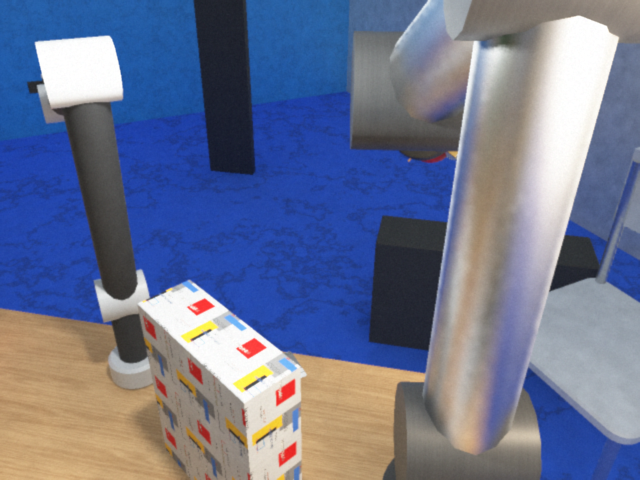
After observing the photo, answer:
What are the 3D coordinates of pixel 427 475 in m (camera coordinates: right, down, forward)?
(0.093, 0.204, 0.496)

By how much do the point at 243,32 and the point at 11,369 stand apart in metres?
2.368

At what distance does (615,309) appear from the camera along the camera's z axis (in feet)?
4.860

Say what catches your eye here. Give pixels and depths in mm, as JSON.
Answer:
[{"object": "box", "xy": [221, 390], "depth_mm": 478}]

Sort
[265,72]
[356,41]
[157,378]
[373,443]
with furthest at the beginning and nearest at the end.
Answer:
[265,72]
[373,443]
[157,378]
[356,41]

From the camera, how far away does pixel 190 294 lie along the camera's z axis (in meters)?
0.571

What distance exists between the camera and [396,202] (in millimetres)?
2963

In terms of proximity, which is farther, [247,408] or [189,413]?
[189,413]

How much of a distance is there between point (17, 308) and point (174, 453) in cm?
183.5

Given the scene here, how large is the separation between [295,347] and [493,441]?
5.131ft

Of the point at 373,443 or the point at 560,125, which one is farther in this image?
the point at 373,443

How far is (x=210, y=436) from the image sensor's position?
0.539 meters

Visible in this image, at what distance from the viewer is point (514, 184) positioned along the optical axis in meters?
0.359

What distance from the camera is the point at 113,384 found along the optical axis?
2.500 feet

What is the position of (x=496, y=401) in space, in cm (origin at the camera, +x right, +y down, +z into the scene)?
(14.2, 13.0, 46.1)

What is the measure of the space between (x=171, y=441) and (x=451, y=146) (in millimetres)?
440

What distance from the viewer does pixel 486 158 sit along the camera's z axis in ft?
1.188

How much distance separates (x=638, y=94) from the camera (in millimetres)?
2350
